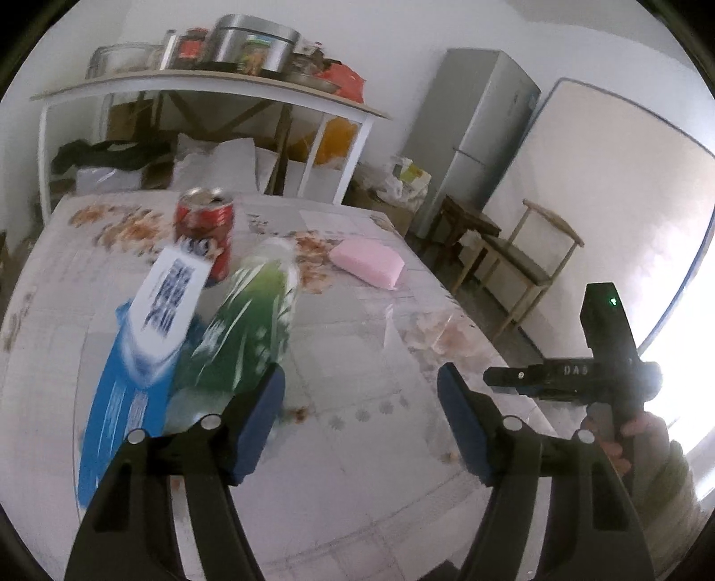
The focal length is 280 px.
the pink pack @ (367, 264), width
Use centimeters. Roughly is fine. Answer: 10 centimeters
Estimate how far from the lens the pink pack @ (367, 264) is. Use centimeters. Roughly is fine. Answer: 36 centimeters
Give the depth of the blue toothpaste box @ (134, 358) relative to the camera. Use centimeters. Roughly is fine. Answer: 12 centimeters
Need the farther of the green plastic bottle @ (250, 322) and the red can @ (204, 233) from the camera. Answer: The red can
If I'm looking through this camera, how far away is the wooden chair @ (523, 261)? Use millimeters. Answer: 1175 millimeters
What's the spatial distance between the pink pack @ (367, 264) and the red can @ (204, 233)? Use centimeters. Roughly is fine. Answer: 21 centimeters
